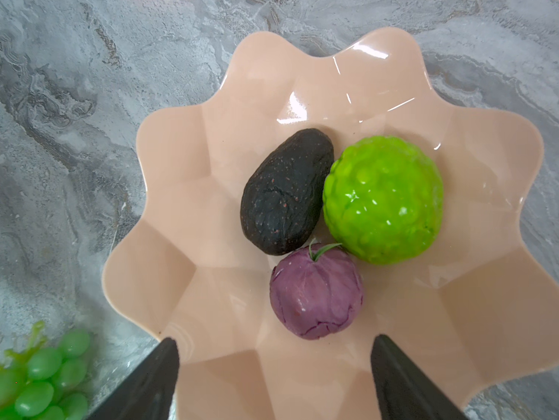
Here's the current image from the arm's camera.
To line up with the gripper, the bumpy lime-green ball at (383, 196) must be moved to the left in this image.
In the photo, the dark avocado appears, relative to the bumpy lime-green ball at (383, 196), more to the left.
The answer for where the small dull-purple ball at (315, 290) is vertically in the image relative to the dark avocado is down.
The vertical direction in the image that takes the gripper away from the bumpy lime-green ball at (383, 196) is down.
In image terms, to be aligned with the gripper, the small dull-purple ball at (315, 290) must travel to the left.
